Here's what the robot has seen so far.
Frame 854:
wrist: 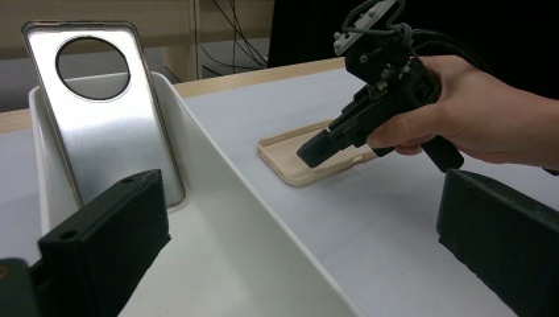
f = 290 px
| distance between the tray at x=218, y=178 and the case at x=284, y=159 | 15.5 cm. |
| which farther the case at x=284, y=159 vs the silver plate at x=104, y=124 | The case. |
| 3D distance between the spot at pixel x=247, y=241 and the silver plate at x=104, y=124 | 15.7 cm. |
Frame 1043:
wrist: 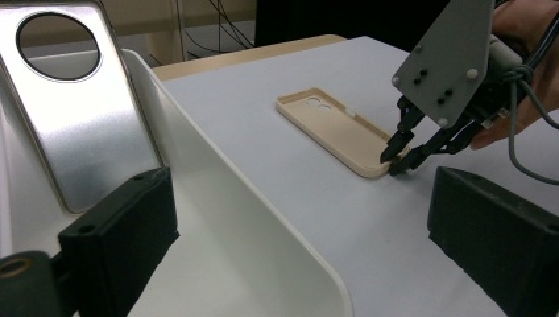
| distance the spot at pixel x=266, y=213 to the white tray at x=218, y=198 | 5.8 cm. |
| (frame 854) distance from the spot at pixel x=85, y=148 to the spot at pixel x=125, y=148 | 2.9 cm. |
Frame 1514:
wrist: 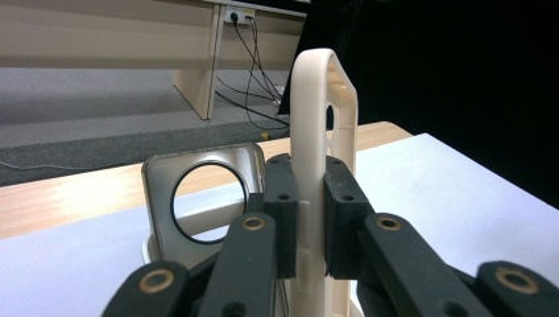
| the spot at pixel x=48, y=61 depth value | 122.6 cm. |
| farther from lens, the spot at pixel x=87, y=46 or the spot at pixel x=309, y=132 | The spot at pixel x=87, y=46. |
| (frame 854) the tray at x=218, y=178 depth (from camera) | 19.2 cm. |
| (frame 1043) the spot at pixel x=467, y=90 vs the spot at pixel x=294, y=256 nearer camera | The spot at pixel x=294, y=256. |
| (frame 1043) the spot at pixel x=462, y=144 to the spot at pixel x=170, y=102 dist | 23.5 cm. |
